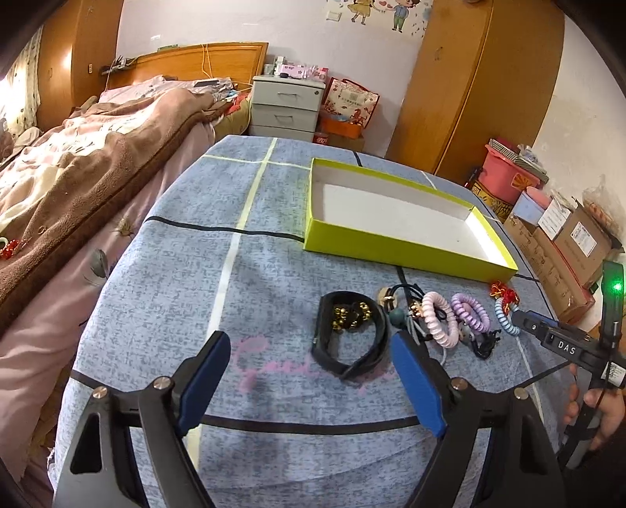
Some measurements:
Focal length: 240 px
[request] Which is at a greater distance from the camera, the spot at x=328, y=203 or the pink coil at pixel x=430, y=316?
1. the spot at x=328, y=203
2. the pink coil at pixel x=430, y=316
[reply] 1.
[request] Depth reading at the purple coil at pixel x=463, y=308?
1. 181 mm
2. 105 mm
3. 311 mm
[reply] 1.
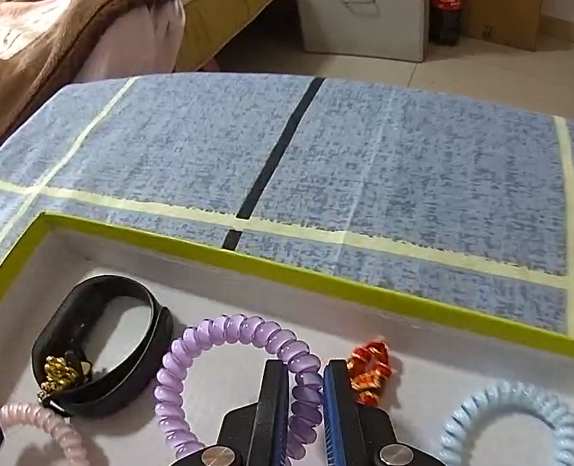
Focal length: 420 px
[request] Which is at a greater distance from the camera, the spot at x=480, y=17 or the spot at x=7, y=300?
1. the spot at x=480, y=17
2. the spot at x=7, y=300
[reply] 1.
[request] Depth reading at the spot at x=484, y=45?
1. 398 mm
2. 1205 mm
3. 228 mm
4. 692 mm
[reply] 2.
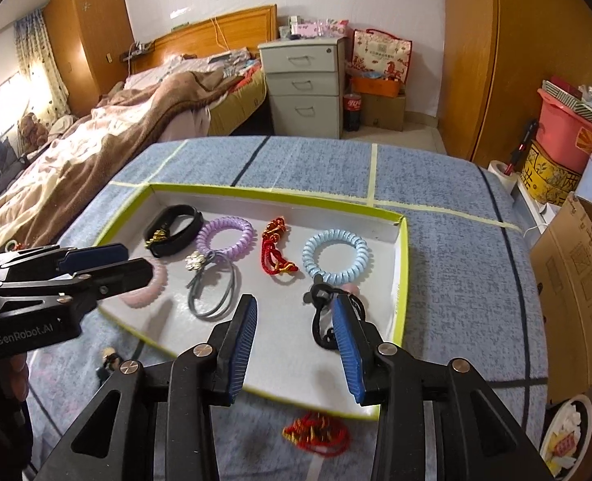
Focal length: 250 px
[request] Which is at a greater distance from the camera, the spot at x=317, y=174 or the spot at x=377, y=99?
1. the spot at x=377, y=99
2. the spot at x=317, y=174
[reply] 1.
[request] Depth reading at the spot at x=152, y=137?
1. 873 mm
2. 1255 mm
3. 607 mm
4. 1804 mm
[reply] 3.
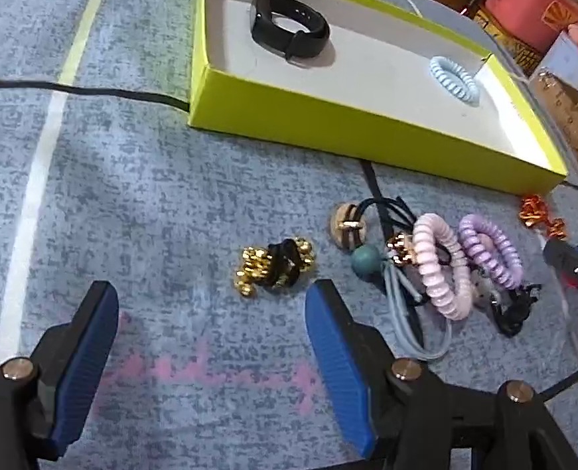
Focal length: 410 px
[request] Which is at a greater distance from the camera, the spot at x=235, y=433 or the spot at x=116, y=40?
1. the spot at x=116, y=40
2. the spot at x=235, y=433
[reply] 1.
[request] Depth reading at the spot at x=79, y=105?
1. 155 mm
2. 264 mm
[reply] 1.
